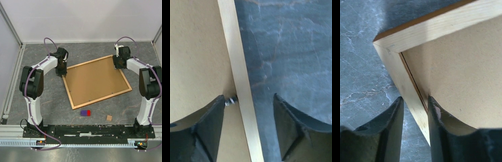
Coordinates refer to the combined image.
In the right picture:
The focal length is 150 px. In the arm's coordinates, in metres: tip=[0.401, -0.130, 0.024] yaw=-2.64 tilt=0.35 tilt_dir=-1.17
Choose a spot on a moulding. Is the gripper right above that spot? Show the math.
Moulding: at (447, 25)
Going straight down, the gripper lands at: (415, 99)
Error right in the picture ≈ 0.023 m
Error up in the picture ≈ 0.074 m
Picture right, in the arm's axes = (cos(yaw), sin(yaw)) = (cos(-2.64), sin(-2.64)) = (-0.877, -0.481)
Picture up, in the arm's axes = (-sin(yaw), cos(yaw)) = (0.481, -0.877)
Move = error right · picture right + error up · picture up = 0.023 · (-0.877, -0.481) + 0.074 · (0.481, -0.877) = (0.015, -0.076) m
Target = tip + move = (0.401, -0.130) + (0.015, -0.076) = (0.416, -0.206) m
Distance to move = √(0.015² + (-0.076)²) = 0.077 m
Lined up (within 0.02 m)? 0.077 ≥ 0.02, so no
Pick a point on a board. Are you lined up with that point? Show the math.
Board: at (491, 74)
Going straight down, the gripper lands at: (415, 99)
Error right in the picture ≈ 0.074 m
Error up in the picture ≈ 0.025 m
Picture right, in the arm's axes = (cos(yaw), sin(yaw)) = (cos(-2.64), sin(-2.64)) = (-0.877, -0.481)
Picture up, in the arm's axes = (-sin(yaw), cos(yaw)) = (0.481, -0.877)
Move = error right · picture right + error up · picture up = 0.074 · (-0.877, -0.481) + 0.025 · (0.481, -0.877) = (-0.053, -0.058) m
Target = tip + move = (0.401, -0.130) + (-0.053, -0.058) = (0.348, -0.188) m
Distance to move = √((-0.053)² + (-0.058)²) = 0.079 m
Lined up (within 0.02 m)? 0.079 ≥ 0.02, so no
